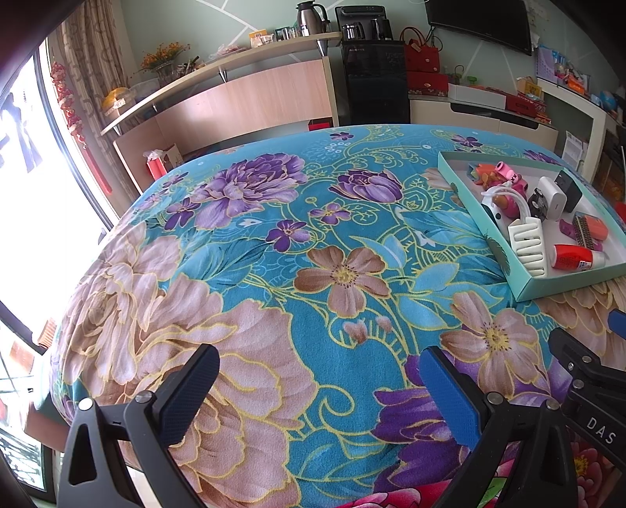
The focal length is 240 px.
**Can you measure the surface at (126, 365) to the surface at (425, 281) (m)?**
0.288 m

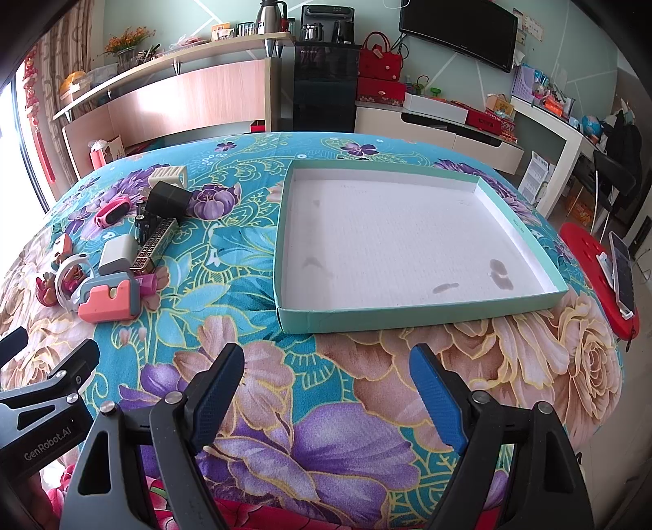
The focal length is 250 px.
**Can you measure the surface at (465, 111) to the surface at (216, 304) (m)?**
1.735 m

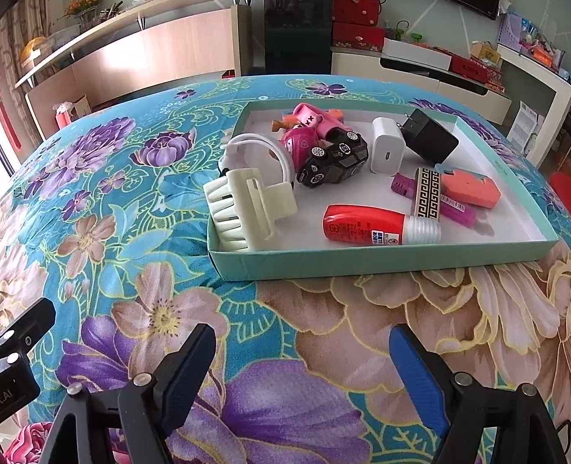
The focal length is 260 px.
**Can you measure the surface at (367, 262) to the surface at (305, 141) (m)?**
0.111 m

